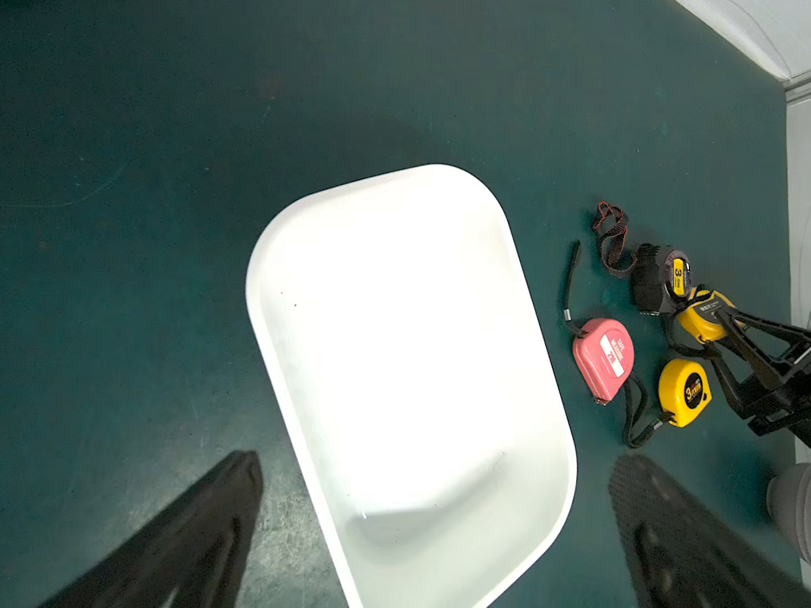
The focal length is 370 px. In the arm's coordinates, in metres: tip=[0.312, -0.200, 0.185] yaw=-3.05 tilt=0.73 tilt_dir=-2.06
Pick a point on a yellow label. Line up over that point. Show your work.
Yellow label: pixel (677, 261)
Going straight down, the gripper lands at: (325, 378)
Gap right in the picture ≈ 0.328 m
Gap up in the picture ≈ 0.086 m
Picture right, in the arm's axes = (cos(yaw), sin(yaw)) = (cos(-3.05), sin(-3.05)) = (-0.996, -0.091)
Picture up, in the arm's axes = (-sin(yaw), cos(yaw)) = (0.091, -0.996)
Move = gap right × picture right + gap up × picture up = 0.328 × (-0.996, -0.091) + 0.086 × (0.091, -0.996) = (-0.319, -0.116) m
Goal = tip + move = (0.312, -0.200) + (-0.319, -0.116) = (-0.007, -0.316) m
Length of the move = √((-0.319)² + (-0.116)²) = 0.339 m
Lined up already (within 0.02 m)? 0.339 ≥ 0.02, so no
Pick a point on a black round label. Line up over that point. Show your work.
Black round label: pixel (692, 392)
Going straight down, the gripper lands at: (325, 378)
Gap right in the picture ≈ 0.359 m
Gap up in the picture ≈ -0.036 m
Picture right, in the arm's axes = (cos(yaw), sin(yaw)) = (cos(-3.05), sin(-3.05)) = (-0.996, -0.091)
Picture up, in the arm's axes = (-sin(yaw), cos(yaw)) = (0.091, -0.996)
Move = gap right × picture right + gap up × picture up = 0.359 × (-0.996, -0.091) + (-0.036) × (0.091, -0.996) = (-0.361, 0.003) m
Goal = tip + move = (0.312, -0.200) + (-0.361, 0.003) = (-0.049, -0.197) m
Length of the move = √((-0.361)² + 0.003²) = 0.361 m
Lined up already (within 0.02 m)? 0.361 ≥ 0.02, so no
